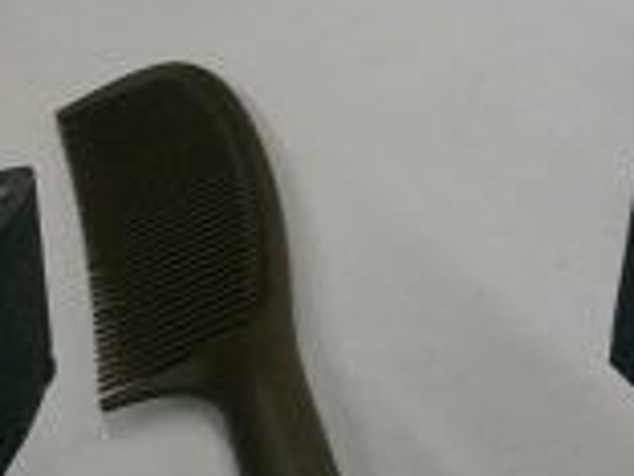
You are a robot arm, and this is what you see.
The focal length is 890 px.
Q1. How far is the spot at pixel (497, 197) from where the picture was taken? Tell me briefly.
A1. 20.7 centimetres or so.

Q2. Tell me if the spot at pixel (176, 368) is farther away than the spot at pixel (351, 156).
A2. No

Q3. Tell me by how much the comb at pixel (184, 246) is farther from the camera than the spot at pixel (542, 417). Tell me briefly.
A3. About 3.4 centimetres.

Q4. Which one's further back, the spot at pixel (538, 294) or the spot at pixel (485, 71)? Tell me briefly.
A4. The more distant is the spot at pixel (485, 71).

